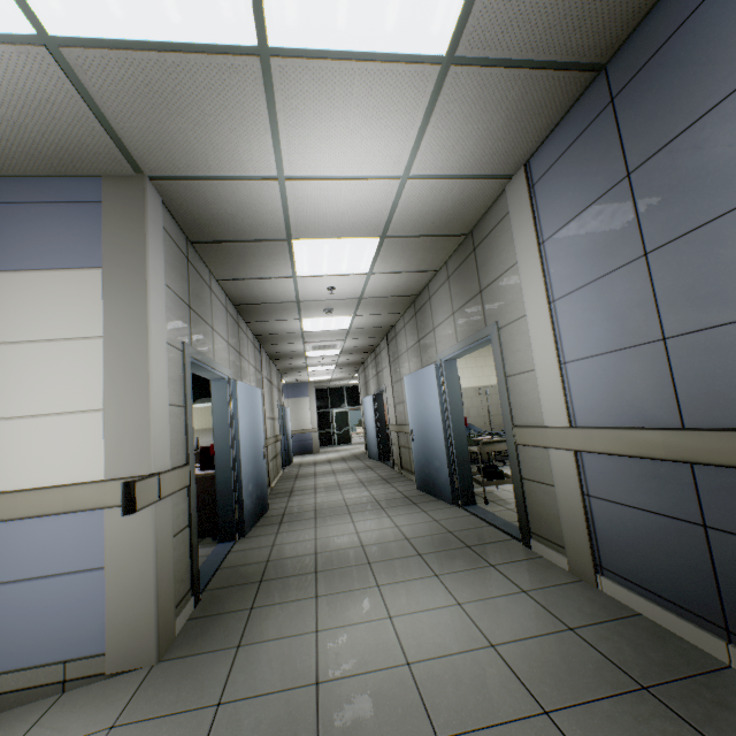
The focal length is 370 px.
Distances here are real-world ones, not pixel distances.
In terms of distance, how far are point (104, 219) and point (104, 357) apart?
100cm

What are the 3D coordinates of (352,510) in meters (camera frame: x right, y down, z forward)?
(-0.24, 2.17, 5.62)

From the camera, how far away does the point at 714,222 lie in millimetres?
1710

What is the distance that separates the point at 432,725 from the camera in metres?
1.62

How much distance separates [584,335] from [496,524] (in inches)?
99.9

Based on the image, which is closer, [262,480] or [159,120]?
[159,120]

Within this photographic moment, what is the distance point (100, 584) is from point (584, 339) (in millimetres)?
3568

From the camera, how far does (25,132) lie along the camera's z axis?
224cm

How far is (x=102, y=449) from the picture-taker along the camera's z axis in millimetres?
2430

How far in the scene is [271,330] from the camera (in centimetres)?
740

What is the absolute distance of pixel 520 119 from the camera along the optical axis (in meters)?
2.54

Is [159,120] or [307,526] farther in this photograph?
[307,526]

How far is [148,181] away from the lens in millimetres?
2750

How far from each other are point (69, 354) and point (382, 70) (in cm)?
266

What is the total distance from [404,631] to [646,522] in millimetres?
1628

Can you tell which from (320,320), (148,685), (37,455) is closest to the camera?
(148,685)

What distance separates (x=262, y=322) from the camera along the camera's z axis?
677cm

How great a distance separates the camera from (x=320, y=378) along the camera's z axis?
16422 mm

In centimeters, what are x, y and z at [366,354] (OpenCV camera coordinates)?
(-5, -41, 1140)

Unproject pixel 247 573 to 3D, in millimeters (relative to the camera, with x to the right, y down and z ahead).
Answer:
(-1165, 1989, 3566)

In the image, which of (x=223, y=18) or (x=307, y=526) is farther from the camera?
(x=307, y=526)

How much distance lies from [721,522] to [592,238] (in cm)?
174

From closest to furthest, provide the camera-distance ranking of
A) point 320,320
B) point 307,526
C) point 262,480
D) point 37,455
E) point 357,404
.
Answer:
1. point 37,455
2. point 307,526
3. point 262,480
4. point 320,320
5. point 357,404
